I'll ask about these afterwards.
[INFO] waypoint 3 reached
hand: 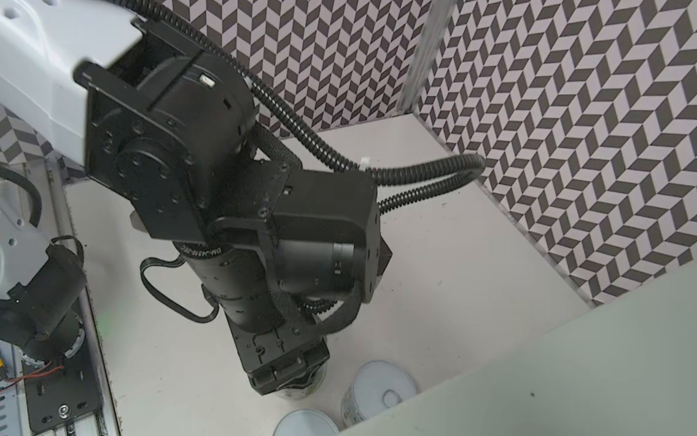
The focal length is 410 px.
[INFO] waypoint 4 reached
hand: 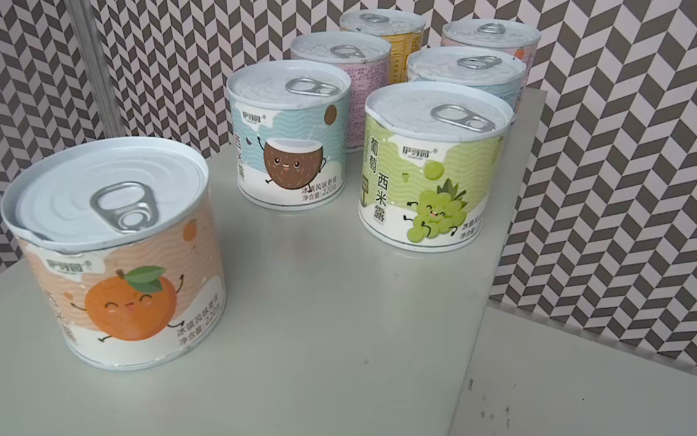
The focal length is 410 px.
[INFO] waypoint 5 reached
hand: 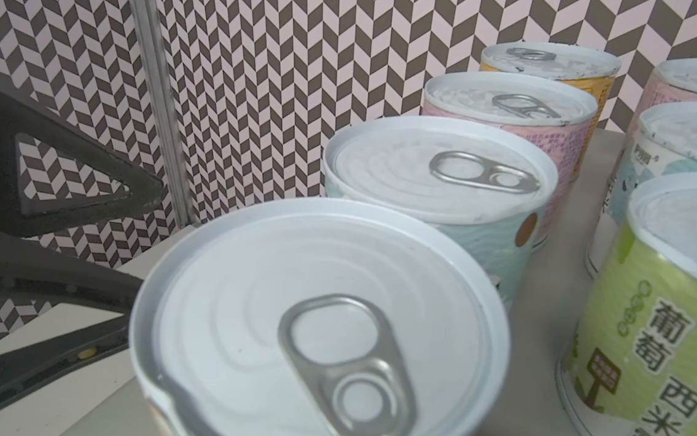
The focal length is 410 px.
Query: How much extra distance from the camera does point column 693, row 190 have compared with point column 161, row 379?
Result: Close to 77 millimeters.
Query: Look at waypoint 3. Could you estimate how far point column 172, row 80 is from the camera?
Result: That's 190 millimeters.
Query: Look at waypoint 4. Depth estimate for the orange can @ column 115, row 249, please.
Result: It's about 126 millimeters away.
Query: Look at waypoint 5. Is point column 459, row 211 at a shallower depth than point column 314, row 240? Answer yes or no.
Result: no
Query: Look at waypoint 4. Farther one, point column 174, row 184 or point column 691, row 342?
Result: Point column 691, row 342 lies farther out.
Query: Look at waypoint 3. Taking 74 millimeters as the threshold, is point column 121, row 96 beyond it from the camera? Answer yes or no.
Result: yes
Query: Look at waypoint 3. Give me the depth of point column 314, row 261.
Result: Point column 314, row 261 sits about 206 millimeters away.
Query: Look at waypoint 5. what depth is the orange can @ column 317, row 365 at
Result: I'd estimate 70 millimeters.
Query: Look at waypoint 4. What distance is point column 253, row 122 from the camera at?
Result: The depth is 225 millimeters.
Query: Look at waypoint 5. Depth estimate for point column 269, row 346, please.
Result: Looks like 73 millimeters.
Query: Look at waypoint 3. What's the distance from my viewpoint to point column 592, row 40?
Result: That's 658 millimeters.
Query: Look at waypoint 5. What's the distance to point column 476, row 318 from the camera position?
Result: 84 millimeters from the camera.
